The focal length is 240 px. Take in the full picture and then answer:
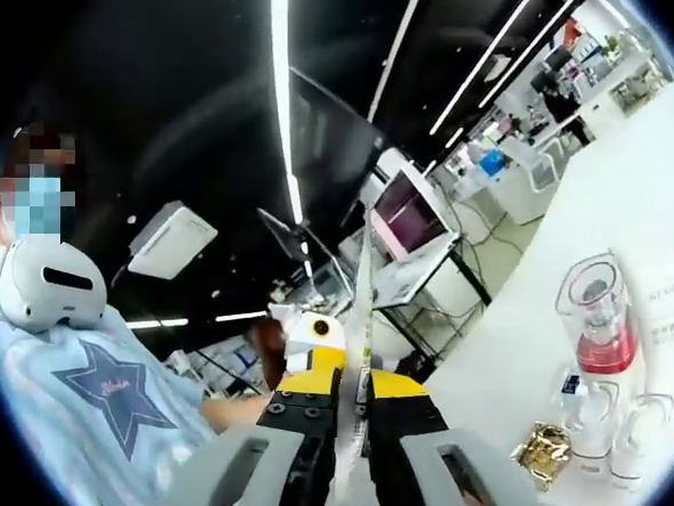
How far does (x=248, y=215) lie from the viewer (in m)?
3.004

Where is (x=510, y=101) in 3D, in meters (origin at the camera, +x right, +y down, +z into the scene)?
(3.203, -2.919, 2.983)

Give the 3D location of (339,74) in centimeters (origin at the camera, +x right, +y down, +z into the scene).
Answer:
(-0.7, -202.5, 218.6)

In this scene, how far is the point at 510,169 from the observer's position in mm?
1989

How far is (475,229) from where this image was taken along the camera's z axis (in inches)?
116.68

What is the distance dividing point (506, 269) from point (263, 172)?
2.825 m

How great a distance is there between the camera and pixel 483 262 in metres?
2.563

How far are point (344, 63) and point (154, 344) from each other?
509.6 centimetres

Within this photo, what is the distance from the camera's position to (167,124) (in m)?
1.421

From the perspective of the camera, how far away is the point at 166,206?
1.920 m

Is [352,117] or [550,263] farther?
[352,117]

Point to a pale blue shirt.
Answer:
(111, 413)

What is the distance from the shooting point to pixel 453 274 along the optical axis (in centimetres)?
183.6

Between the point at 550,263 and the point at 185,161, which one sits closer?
the point at 550,263

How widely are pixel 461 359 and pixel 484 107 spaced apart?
5.366 meters

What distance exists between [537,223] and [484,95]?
3.375 m

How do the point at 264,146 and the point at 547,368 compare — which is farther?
the point at 264,146

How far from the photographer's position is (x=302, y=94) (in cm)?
56.9
